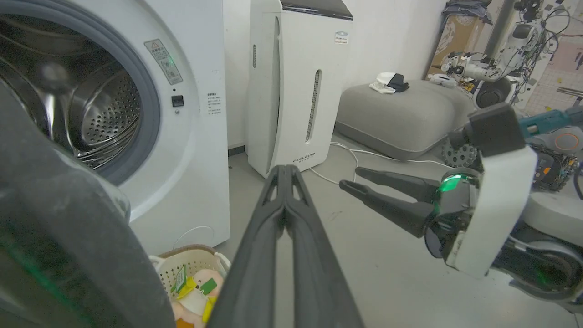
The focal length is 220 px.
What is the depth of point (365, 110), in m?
1.403
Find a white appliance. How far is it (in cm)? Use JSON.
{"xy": [300, 28], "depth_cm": 74.8}
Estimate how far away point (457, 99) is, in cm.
150.4
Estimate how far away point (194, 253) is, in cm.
53.7
